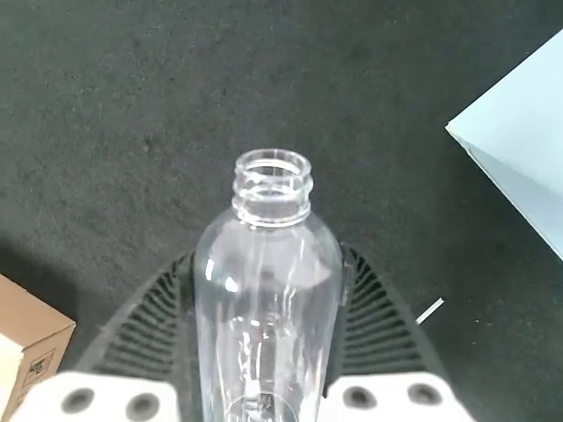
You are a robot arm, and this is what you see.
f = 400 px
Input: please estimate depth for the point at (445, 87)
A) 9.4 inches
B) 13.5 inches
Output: A) 9.4 inches
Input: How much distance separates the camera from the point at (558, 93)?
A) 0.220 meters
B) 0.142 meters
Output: A) 0.220 meters
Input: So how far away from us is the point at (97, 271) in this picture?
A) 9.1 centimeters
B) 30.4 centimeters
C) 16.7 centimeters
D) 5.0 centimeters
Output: B) 30.4 centimeters
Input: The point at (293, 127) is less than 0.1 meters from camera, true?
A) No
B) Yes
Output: A) No
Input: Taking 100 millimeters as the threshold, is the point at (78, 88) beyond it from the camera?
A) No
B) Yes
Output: B) Yes
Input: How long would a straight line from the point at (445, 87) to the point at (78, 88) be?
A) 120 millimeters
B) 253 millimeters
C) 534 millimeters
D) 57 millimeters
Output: B) 253 millimeters
